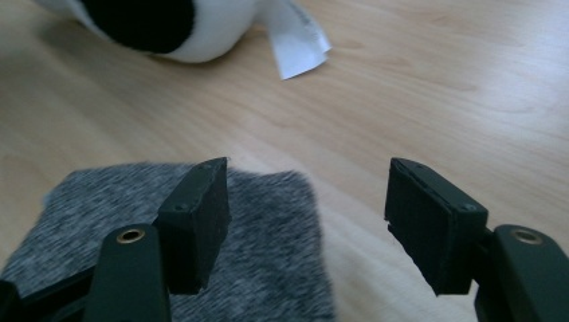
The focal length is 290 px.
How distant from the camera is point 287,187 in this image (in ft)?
0.545

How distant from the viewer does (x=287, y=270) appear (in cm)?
14.3

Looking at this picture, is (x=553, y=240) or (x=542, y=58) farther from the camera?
(x=542, y=58)

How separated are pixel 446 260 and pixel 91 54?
301 millimetres

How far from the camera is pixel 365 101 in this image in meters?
0.194

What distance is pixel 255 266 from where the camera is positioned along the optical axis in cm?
14.5

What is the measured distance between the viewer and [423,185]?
8.0cm

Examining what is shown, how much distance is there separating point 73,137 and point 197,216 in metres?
0.187

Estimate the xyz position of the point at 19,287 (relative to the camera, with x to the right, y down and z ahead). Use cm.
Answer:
(-13.0, 6.3, 14.3)

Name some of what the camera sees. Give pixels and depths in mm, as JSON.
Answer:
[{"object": "cloth", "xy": [269, 269], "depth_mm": 144}]

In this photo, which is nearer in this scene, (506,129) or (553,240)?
(553,240)

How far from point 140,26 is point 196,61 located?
0.144 ft

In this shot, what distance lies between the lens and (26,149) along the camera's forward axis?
20.2cm

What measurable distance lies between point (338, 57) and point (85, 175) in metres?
0.192

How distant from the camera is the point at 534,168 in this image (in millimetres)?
158

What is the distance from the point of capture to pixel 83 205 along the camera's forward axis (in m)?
0.172

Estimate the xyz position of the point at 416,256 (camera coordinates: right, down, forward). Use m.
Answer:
(0.037, 0.027, 0.081)

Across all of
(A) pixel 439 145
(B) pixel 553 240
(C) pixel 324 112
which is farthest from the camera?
(C) pixel 324 112
